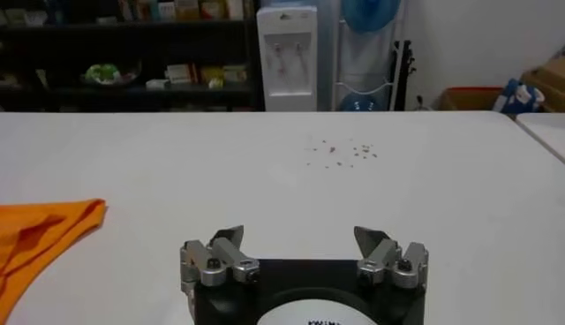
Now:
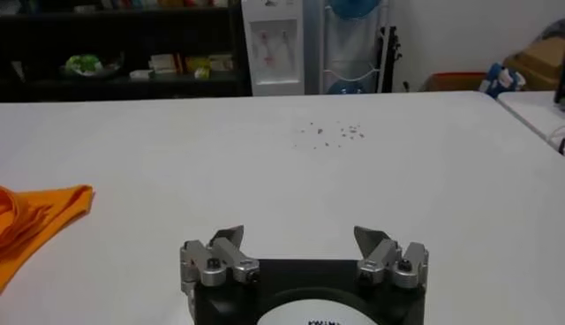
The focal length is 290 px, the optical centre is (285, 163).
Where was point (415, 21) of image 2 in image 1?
[429, 36]
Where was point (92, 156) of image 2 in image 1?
[106, 168]
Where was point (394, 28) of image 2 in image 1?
[408, 42]
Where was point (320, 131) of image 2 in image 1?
[332, 149]
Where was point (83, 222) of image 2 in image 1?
[95, 236]
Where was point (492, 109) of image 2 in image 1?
[507, 129]
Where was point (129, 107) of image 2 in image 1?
[144, 119]
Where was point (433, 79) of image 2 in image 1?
[448, 94]
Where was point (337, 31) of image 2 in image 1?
[351, 44]
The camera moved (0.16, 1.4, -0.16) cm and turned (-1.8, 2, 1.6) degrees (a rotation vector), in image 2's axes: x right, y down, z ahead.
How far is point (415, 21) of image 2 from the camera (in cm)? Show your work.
Same point in image 1: (429, 36)
Lens distortion: small
With the camera's turn undone = (429, 36) rotated by (1.8, -2, -1.6) degrees = (415, 23)
Shift in y = 23 - 21 = 2 px, too small to triangulate
Estimated depth ≈ 173.8 cm
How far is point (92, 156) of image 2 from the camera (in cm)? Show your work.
Same point in image 1: (106, 168)
Lens distortion: small
With the camera's turn undone = (106, 168) rotated by (1.8, -2, -1.6) degrees = (92, 164)
Shift in y = 164 - 156 = 8 px, too small to triangulate
Estimated depth ≈ 47.3 cm
